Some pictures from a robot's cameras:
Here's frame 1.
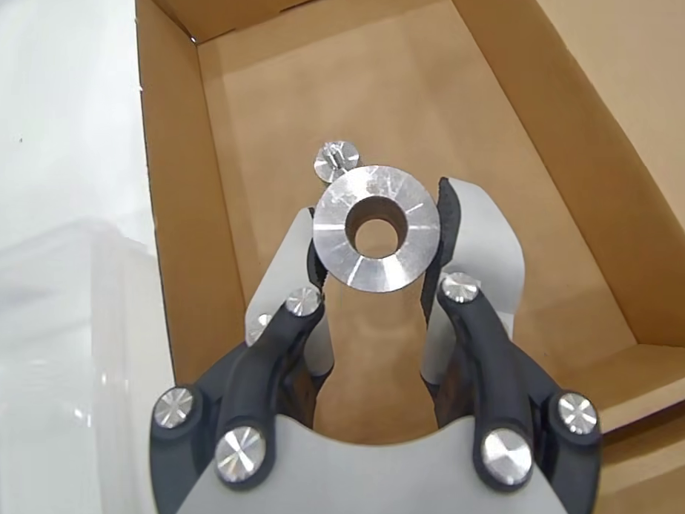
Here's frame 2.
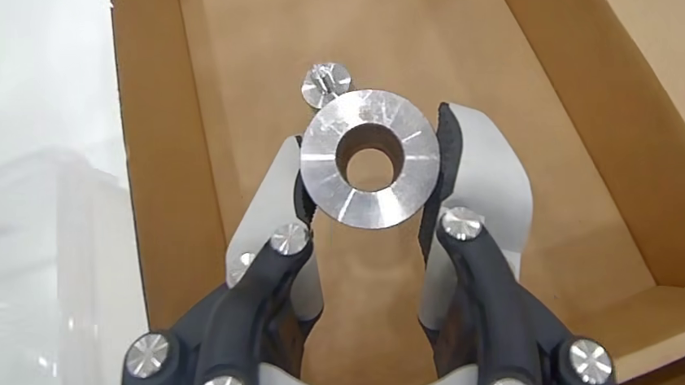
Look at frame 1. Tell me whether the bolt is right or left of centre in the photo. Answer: left
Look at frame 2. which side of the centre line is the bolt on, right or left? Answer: left
